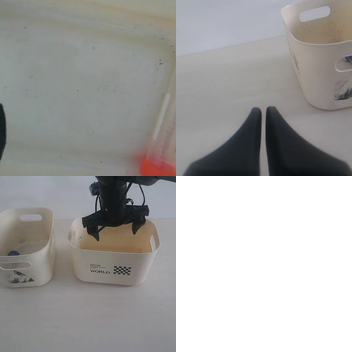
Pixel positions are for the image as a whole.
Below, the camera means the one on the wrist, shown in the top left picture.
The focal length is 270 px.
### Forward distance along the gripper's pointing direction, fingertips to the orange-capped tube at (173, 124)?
For the fingertips to be even with the orange-capped tube at (173, 124), the arm must advance 11.3 centimeters.

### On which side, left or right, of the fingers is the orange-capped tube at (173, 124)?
In this image, the orange-capped tube at (173, 124) sits on the gripper's right.

